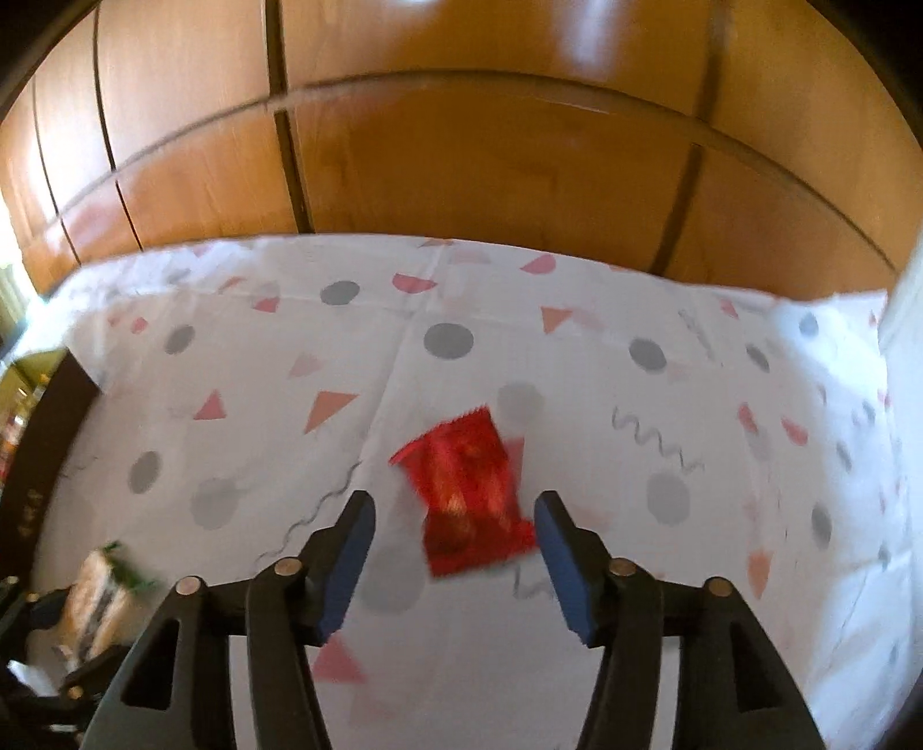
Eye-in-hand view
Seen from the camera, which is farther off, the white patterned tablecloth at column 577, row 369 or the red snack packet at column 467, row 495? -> The white patterned tablecloth
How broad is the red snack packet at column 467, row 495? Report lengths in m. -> 0.042 meters
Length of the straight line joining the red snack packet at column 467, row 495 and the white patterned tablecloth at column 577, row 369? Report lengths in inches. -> 4.6 inches
